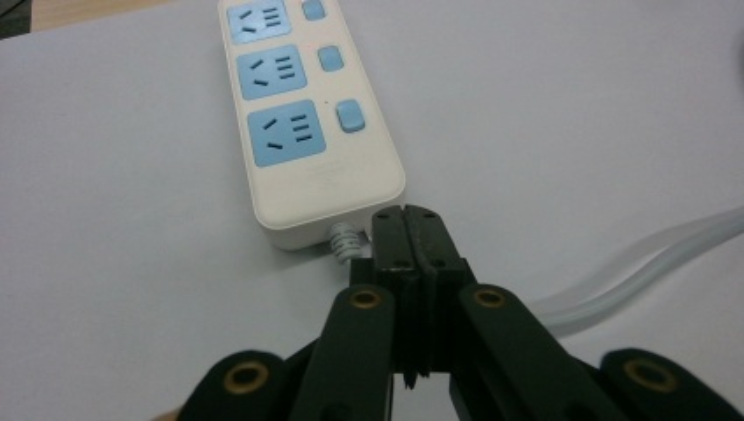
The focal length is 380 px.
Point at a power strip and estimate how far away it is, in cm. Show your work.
Position in the image: (327, 176)
Endpoints: (240, 128), (377, 102)
Size in pixels = sqrt((377 - 240)^2 + (128 - 102)^2) = 139 px
True size: about 6.9 cm
Distance = focal length * true size / size in pixels = 380 * 6.9 / 139 = 18.9 cm
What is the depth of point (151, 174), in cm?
21.1
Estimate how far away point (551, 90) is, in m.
0.232
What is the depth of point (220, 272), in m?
0.186
